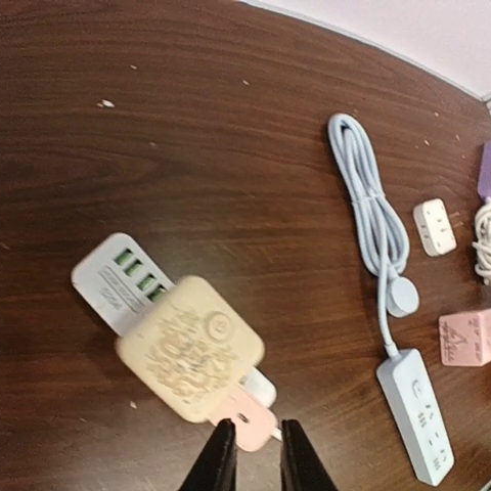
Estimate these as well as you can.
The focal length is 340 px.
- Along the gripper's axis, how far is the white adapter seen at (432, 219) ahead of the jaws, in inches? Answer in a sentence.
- Depth-wise, along the approach, the white adapter seen at (432, 219) lies in front of the fingers by 11.8 inches.
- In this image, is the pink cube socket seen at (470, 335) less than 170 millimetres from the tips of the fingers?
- no
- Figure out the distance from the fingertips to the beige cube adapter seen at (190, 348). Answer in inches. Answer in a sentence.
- The distance separating the beige cube adapter seen at (190, 348) from the fingertips is 2.8 inches.
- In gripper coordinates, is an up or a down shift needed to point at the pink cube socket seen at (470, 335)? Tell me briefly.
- Shift down.
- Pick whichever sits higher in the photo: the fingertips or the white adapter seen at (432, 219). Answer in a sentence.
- In the photo, the white adapter seen at (432, 219) appears higher than the fingertips.
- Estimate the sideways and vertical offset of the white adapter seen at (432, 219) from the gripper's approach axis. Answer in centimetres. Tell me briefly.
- The gripper should go 20.8 centimetres right and 2.8 centimetres down.
